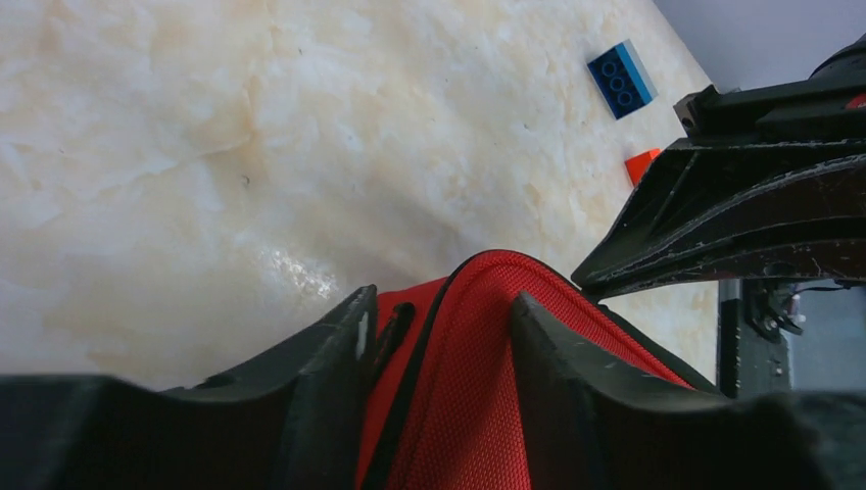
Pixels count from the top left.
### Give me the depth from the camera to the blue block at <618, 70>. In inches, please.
16.6 in from the camera.

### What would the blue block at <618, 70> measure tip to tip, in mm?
63 mm.

